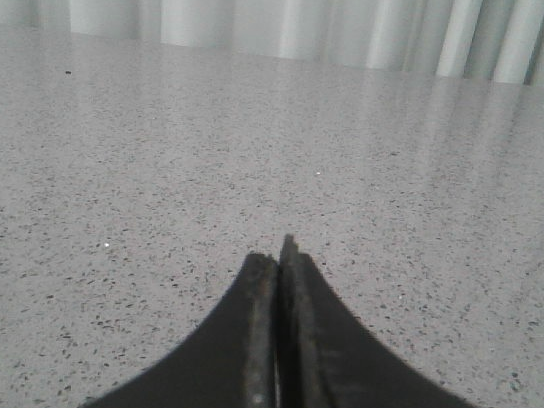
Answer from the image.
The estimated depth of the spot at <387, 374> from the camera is seventy-one millimetres.
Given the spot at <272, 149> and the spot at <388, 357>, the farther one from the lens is the spot at <272, 149>.
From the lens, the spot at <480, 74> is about seven hundred thirty millimetres away.
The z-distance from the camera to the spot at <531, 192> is three hundred seventy-two millimetres.
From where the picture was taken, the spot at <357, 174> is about three hundred seventy millimetres away.
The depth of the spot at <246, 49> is seven hundred twenty-five millimetres.
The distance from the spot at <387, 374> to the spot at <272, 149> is three hundred thirty-three millimetres.
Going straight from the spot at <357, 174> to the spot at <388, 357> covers three hundred millimetres.
